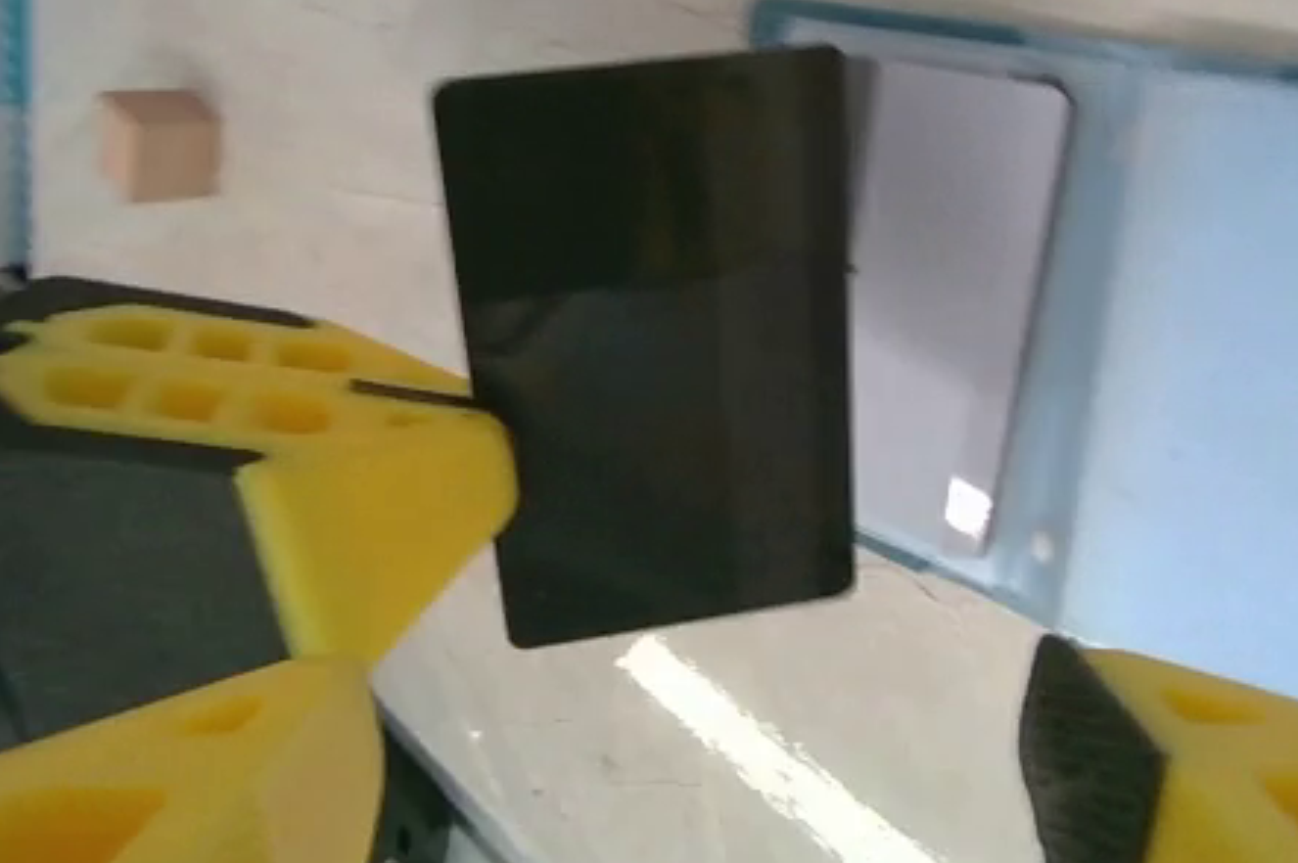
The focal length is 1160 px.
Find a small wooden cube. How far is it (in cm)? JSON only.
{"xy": [157, 133], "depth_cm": 38.9}
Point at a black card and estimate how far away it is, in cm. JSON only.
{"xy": [647, 212], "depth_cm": 14.9}
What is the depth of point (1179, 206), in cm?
17.6
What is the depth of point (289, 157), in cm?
37.2
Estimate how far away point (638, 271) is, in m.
0.15
